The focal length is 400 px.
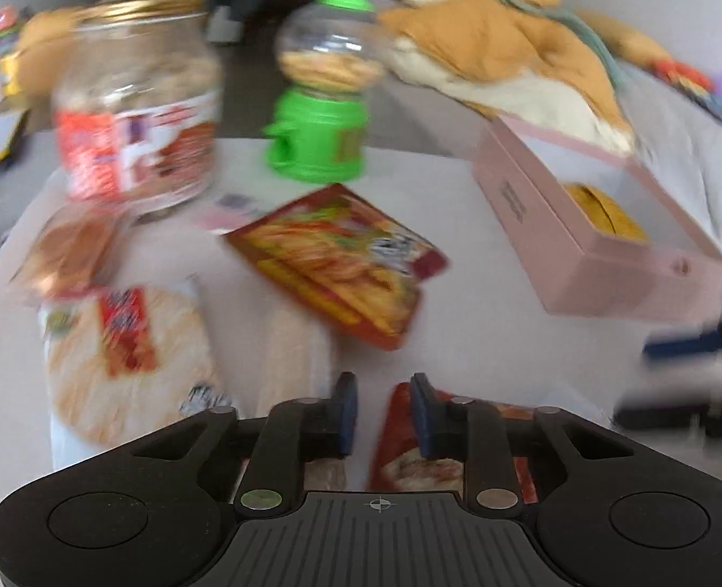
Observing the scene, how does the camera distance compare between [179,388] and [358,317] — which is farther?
[358,317]

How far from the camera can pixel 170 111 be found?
197 mm

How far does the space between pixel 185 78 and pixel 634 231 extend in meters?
0.40

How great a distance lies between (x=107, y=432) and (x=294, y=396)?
74 mm

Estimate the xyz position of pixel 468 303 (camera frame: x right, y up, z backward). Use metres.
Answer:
(0.064, -0.006, -0.234)

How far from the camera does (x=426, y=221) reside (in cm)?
29.3

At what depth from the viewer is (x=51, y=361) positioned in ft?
0.42

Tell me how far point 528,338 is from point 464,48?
33.32 inches

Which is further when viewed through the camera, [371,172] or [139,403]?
[371,172]

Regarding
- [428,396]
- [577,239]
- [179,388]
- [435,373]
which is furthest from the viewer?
[577,239]

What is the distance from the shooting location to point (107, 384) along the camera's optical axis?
0.428 ft

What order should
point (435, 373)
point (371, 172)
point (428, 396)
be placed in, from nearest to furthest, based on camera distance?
point (428, 396), point (435, 373), point (371, 172)

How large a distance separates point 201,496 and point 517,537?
0.172 feet

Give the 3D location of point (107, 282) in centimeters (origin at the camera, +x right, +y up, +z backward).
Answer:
(-13.3, 0.5, -18.0)

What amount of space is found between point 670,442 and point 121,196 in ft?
1.21

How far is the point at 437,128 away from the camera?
756mm

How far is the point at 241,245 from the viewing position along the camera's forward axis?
0.18 m

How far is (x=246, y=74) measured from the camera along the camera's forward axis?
2.18 meters

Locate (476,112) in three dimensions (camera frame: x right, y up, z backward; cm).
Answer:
(25.6, 40.8, -81.1)

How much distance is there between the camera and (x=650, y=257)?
8.50 inches

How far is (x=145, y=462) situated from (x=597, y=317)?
280 mm

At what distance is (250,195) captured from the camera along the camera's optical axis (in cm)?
27.3

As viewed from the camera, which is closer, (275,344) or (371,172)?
(275,344)
